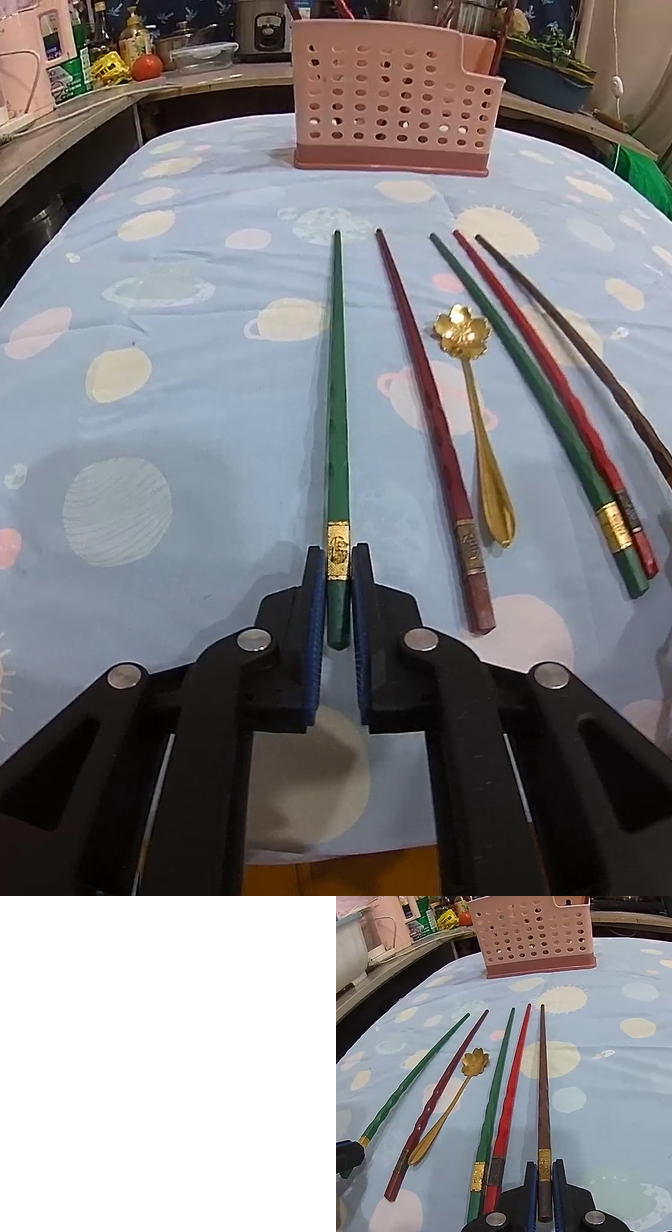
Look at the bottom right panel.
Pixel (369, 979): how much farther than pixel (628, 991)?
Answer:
around 23.0cm
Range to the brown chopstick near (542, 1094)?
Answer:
around 16.9cm
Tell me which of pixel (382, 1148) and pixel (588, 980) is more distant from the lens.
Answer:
pixel (588, 980)
